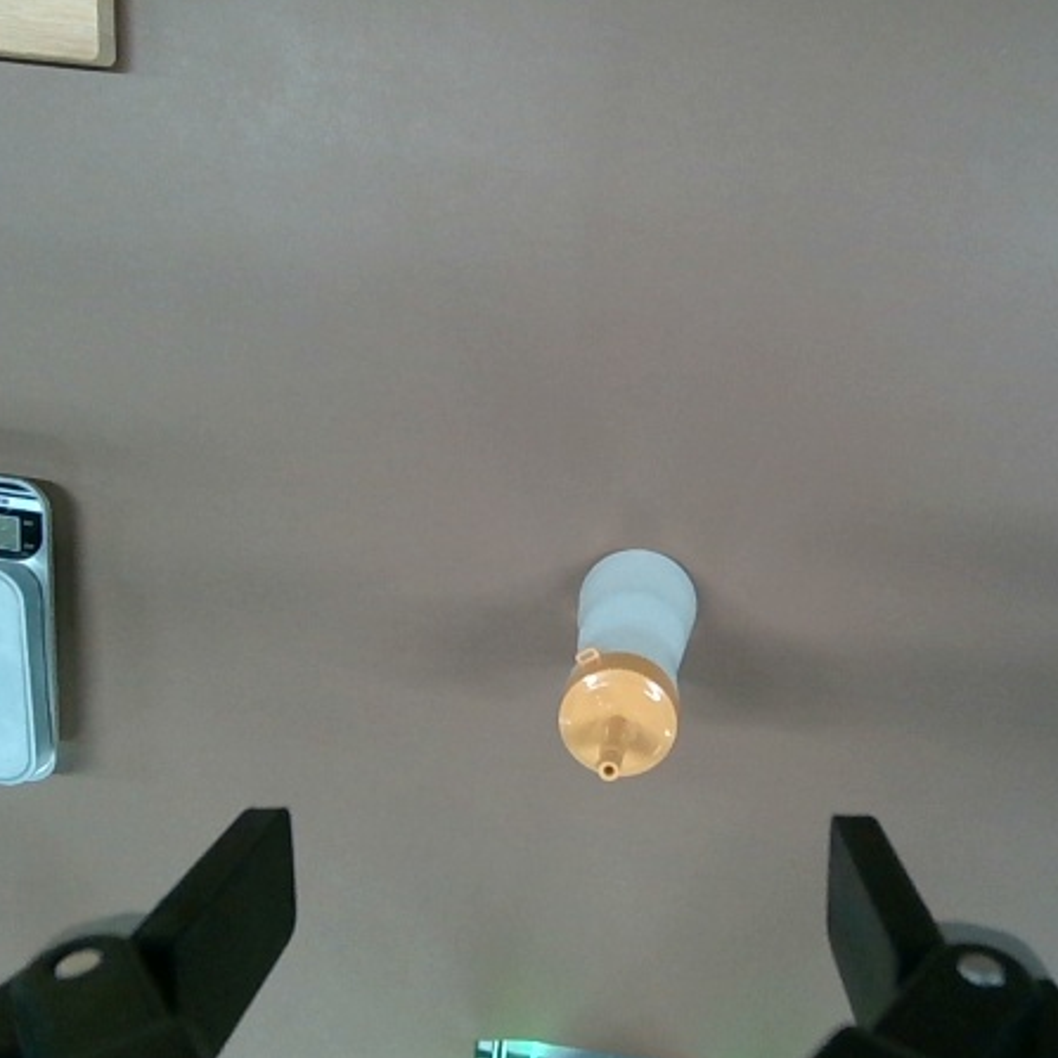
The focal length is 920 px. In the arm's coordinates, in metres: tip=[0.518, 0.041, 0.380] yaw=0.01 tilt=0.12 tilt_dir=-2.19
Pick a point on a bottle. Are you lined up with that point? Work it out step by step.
Bottle: pixel (628, 666)
Going straight down, the gripper lands at: (650, 462)
Error right in the picture ≈ -0.005 m
Error up in the picture ≈ -0.068 m
Picture right, in the arm's axes = (cos(yaw), sin(yaw)) = (cos(0.01), sin(0.01)) = (1.000, 0.010)
Picture up, in the arm's axes = (-sin(yaw), cos(yaw)) = (-0.010, 1.000)
Move = error right × picture right + error up × picture up = -0.005 × (1.000, 0.010) + (-0.068) × (-0.010, 1.000) = (-0.004, -0.068) m
Goal = tip + move = (0.518, 0.041) + (-0.004, -0.068) = (0.514, -0.027) m
Distance to move = √((-0.004)² + (-0.068)²) = 0.068 m
Lined up (within 0.02 m)? 0.068 ≥ 0.02, so no
